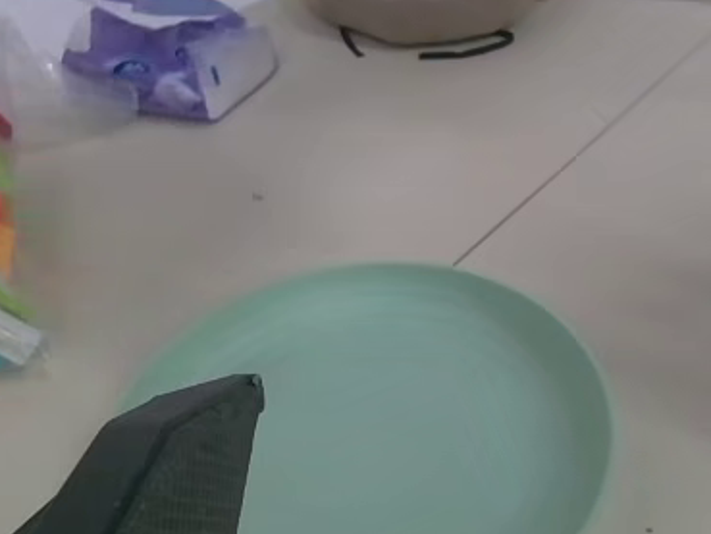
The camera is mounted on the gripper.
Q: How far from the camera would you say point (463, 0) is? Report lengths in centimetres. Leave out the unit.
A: 59.6
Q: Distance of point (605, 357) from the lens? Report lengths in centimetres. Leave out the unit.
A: 31.1
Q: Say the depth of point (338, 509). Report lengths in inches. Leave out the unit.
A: 10.5
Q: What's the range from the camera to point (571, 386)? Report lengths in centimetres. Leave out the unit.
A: 28.7
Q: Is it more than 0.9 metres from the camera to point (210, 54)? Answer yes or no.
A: no
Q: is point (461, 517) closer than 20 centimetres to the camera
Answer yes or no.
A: no
